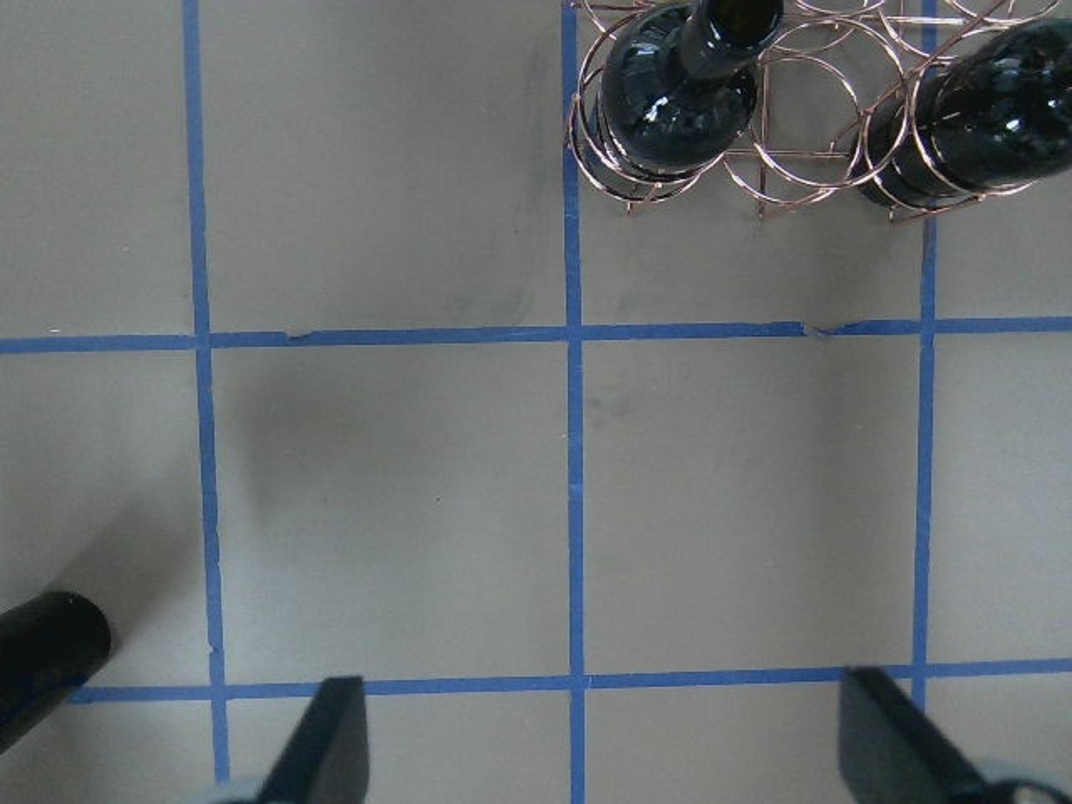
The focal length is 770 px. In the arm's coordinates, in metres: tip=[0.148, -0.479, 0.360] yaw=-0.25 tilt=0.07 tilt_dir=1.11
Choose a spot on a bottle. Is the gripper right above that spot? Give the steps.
Bottle: pixel (995, 108)
Going straight down, the gripper lands at: (551, 477)
Gap right in the image ≈ 0.201 m
Gap up in the image ≈ 0.188 m
Image right, in the arm's axes = (cos(yaw), sin(yaw)) = (cos(-0.25), sin(-0.25)) = (0.969, -0.247)
Image up, in the arm's axes = (-sin(yaw), cos(yaw)) = (0.247, 0.969)
Move = gap right × image right + gap up × image up = 0.201 × (0.969, -0.247) + 0.188 × (0.247, 0.969) = (0.241, 0.133) m
New position = tip + move = (0.148, -0.479) + (0.241, 0.133) = (0.389, -0.346) m
Distance to move = √(0.241² + 0.133²) = 0.275 m
Lined up (within 0.02 m)? 0.275 ≥ 0.02, so no
